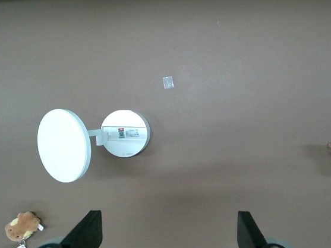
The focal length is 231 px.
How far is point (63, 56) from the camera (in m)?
0.59
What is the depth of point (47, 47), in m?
0.59
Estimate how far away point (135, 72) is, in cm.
58.4
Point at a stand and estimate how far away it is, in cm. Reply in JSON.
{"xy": [125, 132], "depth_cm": 56.8}
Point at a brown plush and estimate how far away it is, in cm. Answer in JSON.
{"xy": [22, 226], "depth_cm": 59.1}
